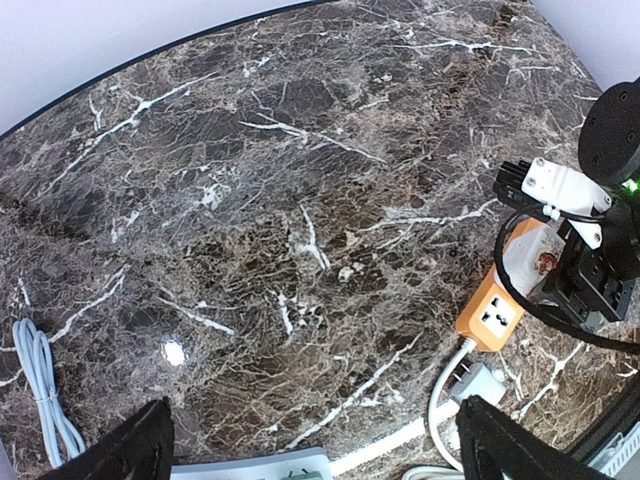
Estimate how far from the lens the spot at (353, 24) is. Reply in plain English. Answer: From the lens, the spot at (353, 24) is about 0.422 m away.
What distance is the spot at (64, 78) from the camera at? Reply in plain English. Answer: The estimated depth of the spot at (64, 78) from the camera is 0.370 m.
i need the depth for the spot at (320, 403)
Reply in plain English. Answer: The distance between the lens and the spot at (320, 403) is 0.305 m.
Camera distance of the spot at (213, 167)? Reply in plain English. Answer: In camera coordinates, the spot at (213, 167) has a depth of 0.357 m.
